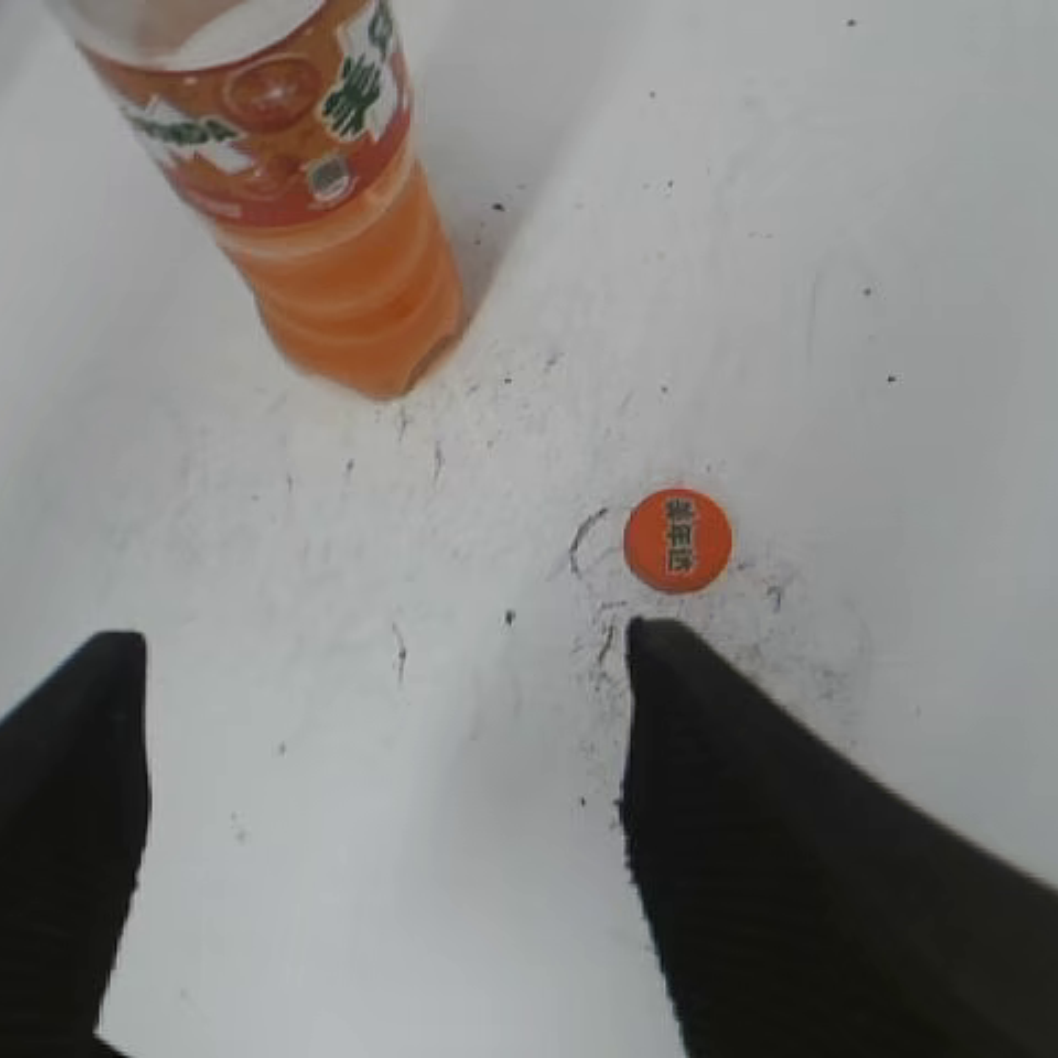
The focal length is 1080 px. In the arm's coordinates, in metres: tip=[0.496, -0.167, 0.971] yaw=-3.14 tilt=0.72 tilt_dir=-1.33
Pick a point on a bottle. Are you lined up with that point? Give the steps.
Bottle: pixel (267, 104)
Where the gripper would land if lowered vertically: (516, 757)
Gap right in the image ~ -0.030 m
Gap up in the image ~ 0.112 m
Image right, in the arm's axes = (cos(yaw), sin(yaw)) = (cos(-3.14), sin(-3.14)) = (-1.000, -0.002)
Image up, in the arm's axes = (-sin(yaw), cos(yaw)) = (0.002, -1.000)
Move = gap right * image right + gap up * image up = -0.030 * (-1.000, -0.002) + 0.112 * (0.002, -1.000) = (0.030, -0.112) m
Target = tip + move = (0.496, -0.167) + (0.030, -0.112) = (0.526, -0.279) m
Distance to move = sqrt(0.030**2 + (-0.112)**2) = 0.116 m
Lined up (within 0.02 m)? 0.116 >= 0.02, so no
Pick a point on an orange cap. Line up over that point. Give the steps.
Orange cap: pixel (679, 541)
Where the gripper would land if lowered vertically: (516, 757)
Gap right in the image ~ 0.049 m
Gap up in the image ~ 0.058 m
Image right, in the arm's axes = (cos(yaw), sin(yaw)) = (cos(-3.14), sin(-3.14)) = (-1.000, -0.002)
Image up, in the arm's axes = (-sin(yaw), cos(yaw)) = (0.002, -1.000)
Move = gap right * image right + gap up * image up = 0.049 * (-1.000, -0.002) + 0.058 * (0.002, -1.000) = (-0.049, -0.058) m
Target = tip + move = (0.496, -0.167) + (-0.049, -0.058) = (0.447, -0.225) m
Distance to move = sqrt((-0.049)**2 + (-0.058)**2) = 0.076 m
Lined up before moving (within 0.02 m)? 0.076 >= 0.02, so no
